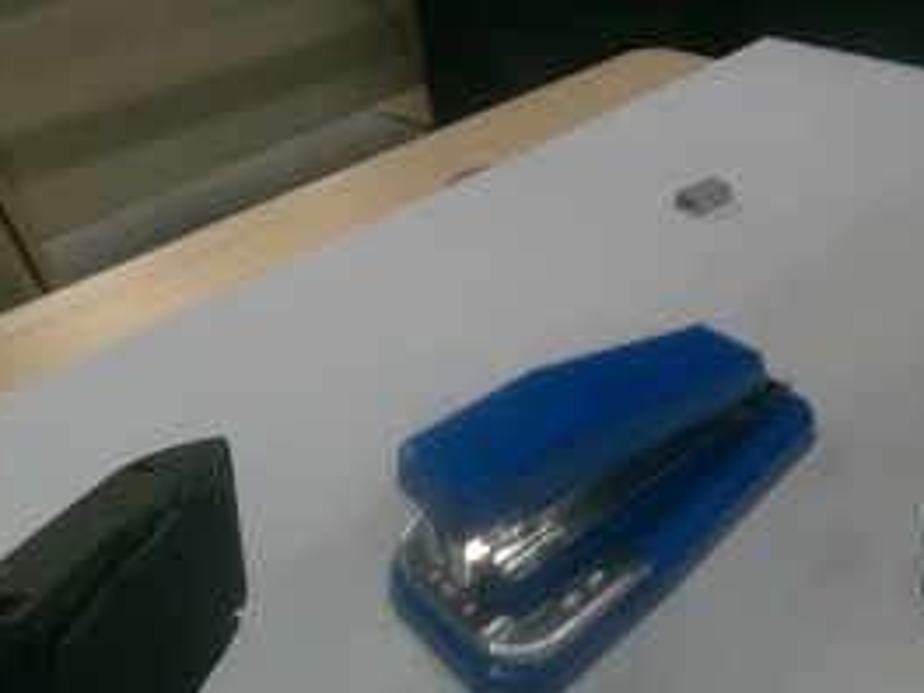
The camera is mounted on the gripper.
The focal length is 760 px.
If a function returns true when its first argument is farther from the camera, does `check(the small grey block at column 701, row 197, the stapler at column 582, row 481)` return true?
yes
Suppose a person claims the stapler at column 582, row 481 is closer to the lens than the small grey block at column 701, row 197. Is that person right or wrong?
right
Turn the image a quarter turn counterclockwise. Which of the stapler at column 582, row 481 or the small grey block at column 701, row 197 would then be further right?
the stapler
